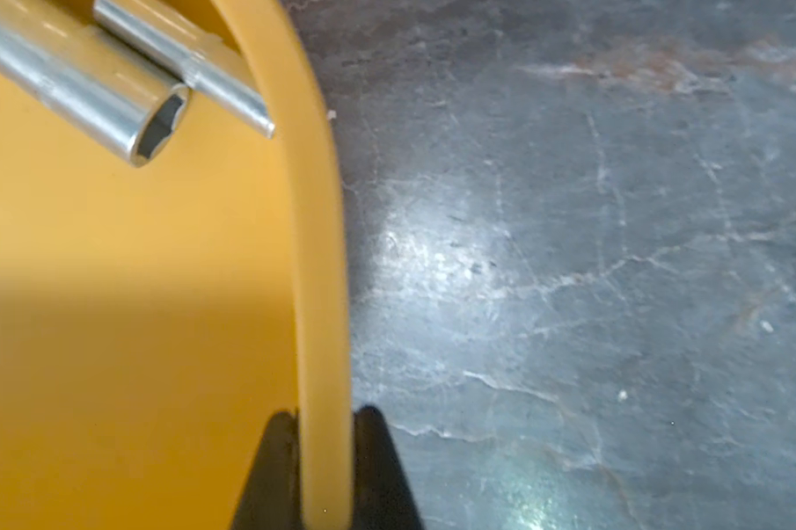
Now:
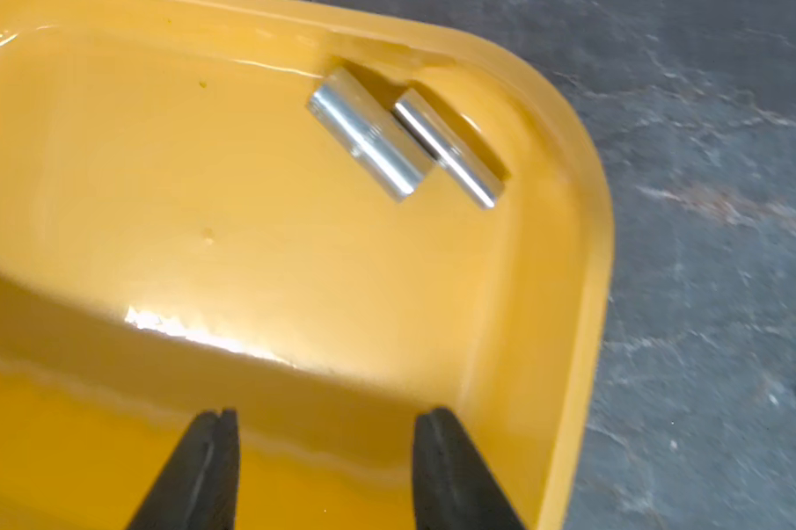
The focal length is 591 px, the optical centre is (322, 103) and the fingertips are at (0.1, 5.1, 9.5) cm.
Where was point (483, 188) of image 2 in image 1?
[254, 106]
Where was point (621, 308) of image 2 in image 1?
[523, 242]
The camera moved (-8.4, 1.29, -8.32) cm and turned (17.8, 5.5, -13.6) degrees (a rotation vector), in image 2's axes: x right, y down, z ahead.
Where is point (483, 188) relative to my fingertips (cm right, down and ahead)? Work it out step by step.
In image 1: (254, 106)
Lens distortion: small
Corrected for the turn = (254, 106) rotated by (-17.8, -5.5, 13.6) degrees = (170, 271)
Shift in x = 170 - 483 = -313 px
Pixels from centre = 170 - 322 = -152 px
Depth = (focal length * move right - pixels from centre * move ahead) / shift = (591 * (-8.4) - (-152) * (-8.32)) / (-313) = (-4964.4 - 1264.64) / (-313) = -6229.04 / (-313) = 19.9 cm
Right of the camera ~ 5.4 cm
Down from the camera ~ 2.7 cm
From the fingertips = (right, down, depth) - fingertips = (5.4, 2.7, 19.9) - (0.1, 5.1, 9.5) = (5.3, -2.4, 10.4) cm
Between the fingers? no
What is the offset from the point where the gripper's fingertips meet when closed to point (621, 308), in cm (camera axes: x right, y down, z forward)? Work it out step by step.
In image 1: (523, 242)
Lens distortion: small
Corrected for the turn = (523, 242) rotated by (-17.8, -5.5, 13.6) degrees = (420, 495)
Shift in x = 420 - 621 = -201 px
Pixels from centre = 420 - 322 = 98 px
Depth = (focal length * move right - pixels from centre * move ahead) / shift = (591 * (-8.4) - 98 * (-8.32)) / (-201) = (-4964.4 - (-815.36)) / (-201) = -4149.04 / (-201) = 20.6 cm
Right of the camera ~ 10.4 cm
Down from the camera ~ 6.6 cm
From the fingertips = (right, down, depth) - fingertips = (10.4, 6.6, 20.6) - (0.1, 5.1, 9.5) = (10.3, 1.5, 11.1) cm
Between the fingers? no
